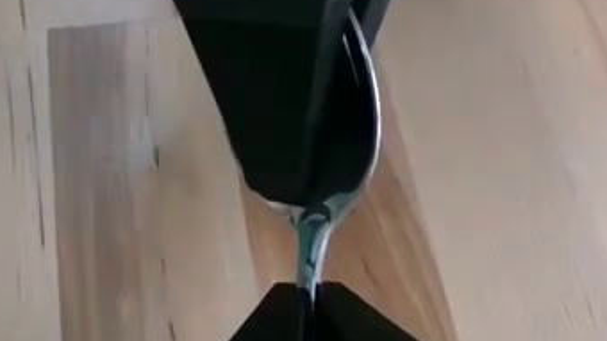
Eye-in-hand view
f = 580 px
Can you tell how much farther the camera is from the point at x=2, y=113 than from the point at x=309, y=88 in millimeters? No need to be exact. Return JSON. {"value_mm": 38}
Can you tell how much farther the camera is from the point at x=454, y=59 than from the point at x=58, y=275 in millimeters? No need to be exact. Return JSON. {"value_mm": 42}
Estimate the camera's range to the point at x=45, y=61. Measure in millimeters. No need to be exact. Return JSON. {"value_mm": 148}
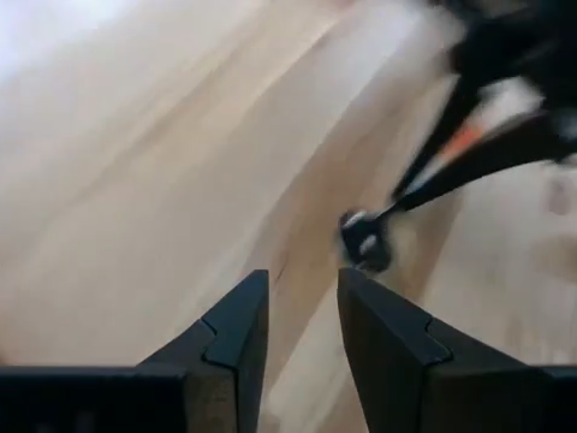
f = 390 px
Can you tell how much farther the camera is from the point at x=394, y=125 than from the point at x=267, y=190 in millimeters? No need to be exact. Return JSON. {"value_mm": 57}
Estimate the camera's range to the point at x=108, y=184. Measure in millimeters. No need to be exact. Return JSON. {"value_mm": 168}
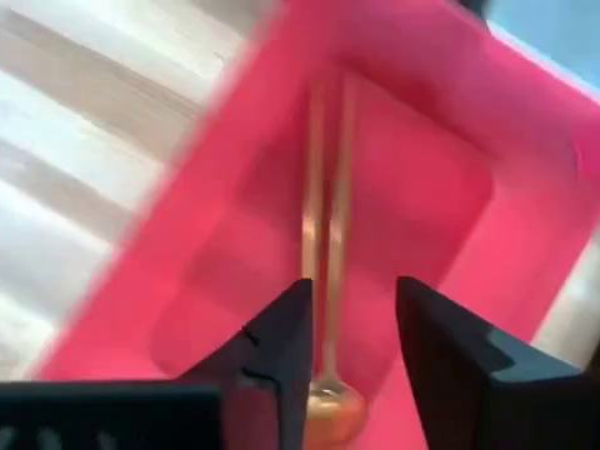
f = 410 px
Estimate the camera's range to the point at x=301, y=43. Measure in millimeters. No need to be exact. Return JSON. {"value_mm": 200}
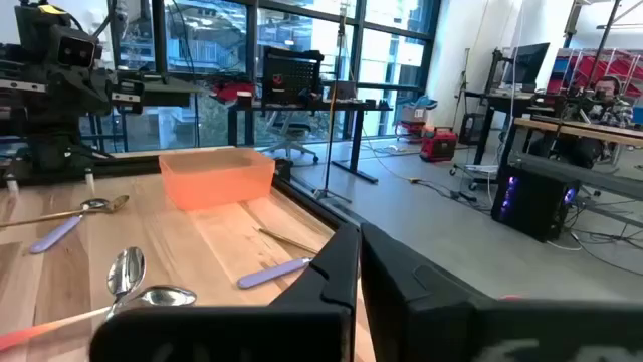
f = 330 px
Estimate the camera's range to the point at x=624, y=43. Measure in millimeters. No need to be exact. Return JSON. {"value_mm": 3221}
